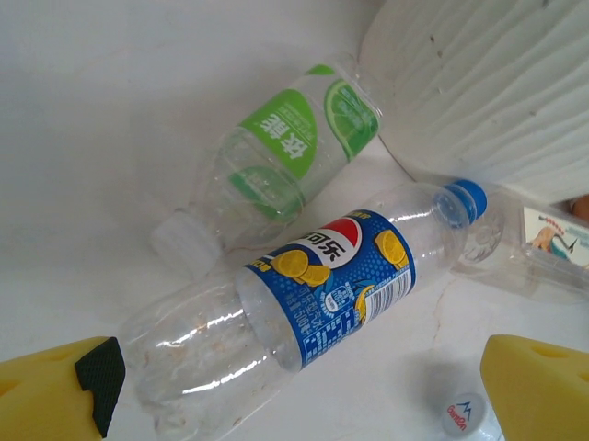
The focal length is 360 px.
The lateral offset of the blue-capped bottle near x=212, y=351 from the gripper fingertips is 34 mm to the left.
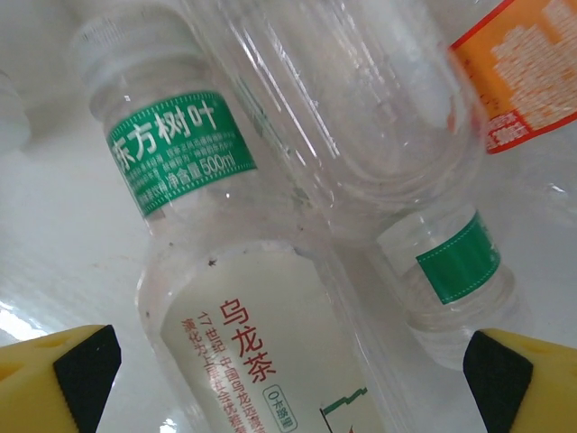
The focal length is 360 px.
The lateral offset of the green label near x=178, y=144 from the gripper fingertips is 31 mm to the left.
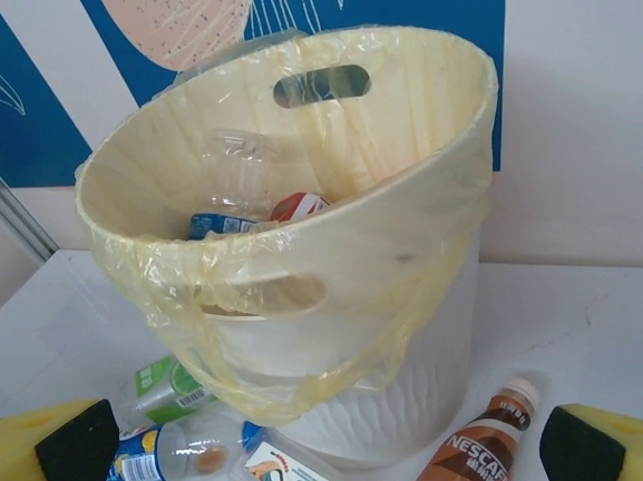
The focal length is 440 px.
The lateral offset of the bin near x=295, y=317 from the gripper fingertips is 15 mm to the left.
